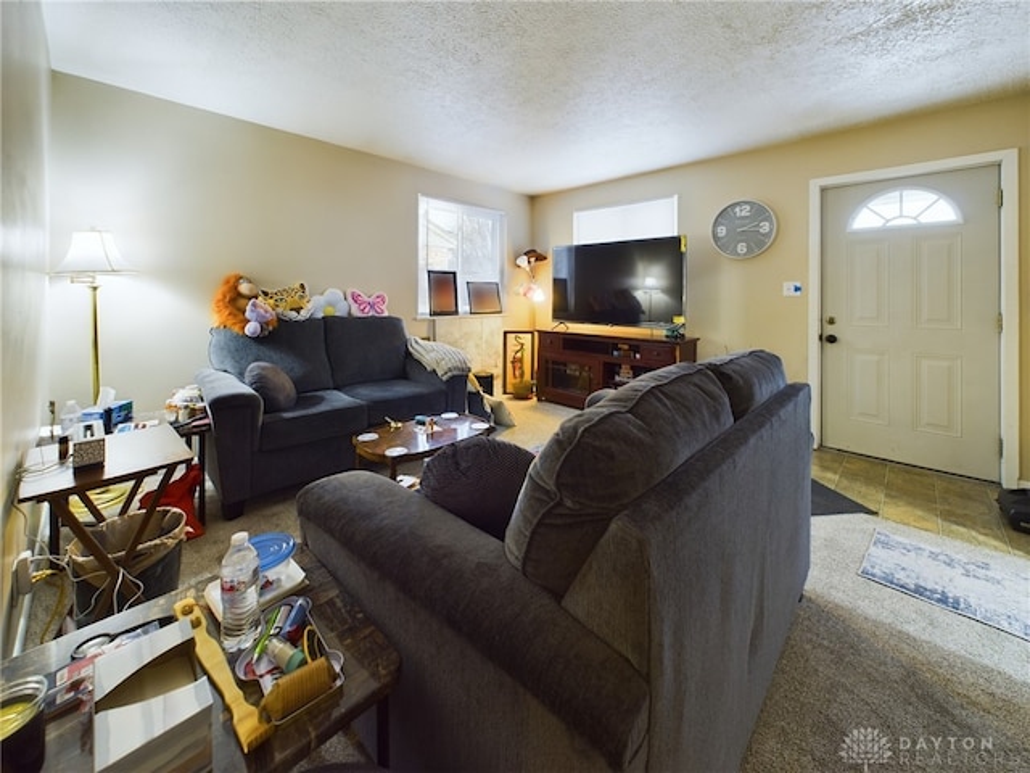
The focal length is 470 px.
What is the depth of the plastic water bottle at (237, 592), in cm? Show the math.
Edges: (239, 532), (239, 649)
Real span ≈ 22.8 cm
Span in the image = 649 − 532 = 117 px
Depth = focal length × real span ÷ span in the image = 470 × 22.8 ÷ 117 = 91.6 cm
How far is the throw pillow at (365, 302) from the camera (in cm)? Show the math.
Edges: (347, 302), (387, 302)
Real span ≈ 34.0 cm
Span in the image = 387 − 347 = 40 px
Depth = focal length × real span ÷ span in the image = 470 × 34.0 ÷ 40 = 399.5 cm
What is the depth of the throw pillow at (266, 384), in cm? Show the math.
Edges: (254, 362), (287, 410)
Real span ≈ 34.3 cm
Span in the image = √((287 − 254)² + (410 − 362)²) = 58 px
Depth = focal length × real span ÷ span in the image = 470 × 34.3 ÷ 58 = 277.9 cm
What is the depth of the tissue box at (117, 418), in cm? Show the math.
Edges: (102, 423), (133, 406)
Real span ≈ 17.2 cm
Span in the image = √((133 − 102)² + (423 − 406)²) = 35 px
Depth = focal length × real span ÷ span in the image = 470 × 17.2 ÷ 35 = 231.0 cm
